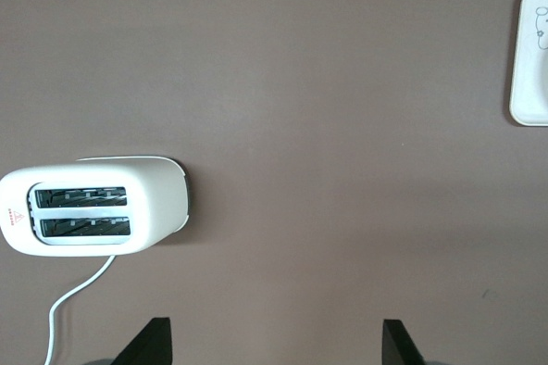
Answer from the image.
[request] Tell me how much farther the gripper must advance to line up with the white two-slot toaster at (92, 207).
[reply] Estimated 34.6 centimetres.
[request] Along the gripper frame's vertical axis, how far is the white two-slot toaster at (92, 207) from where the gripper points?
[reply] Nudge it 2.8 centimetres up.
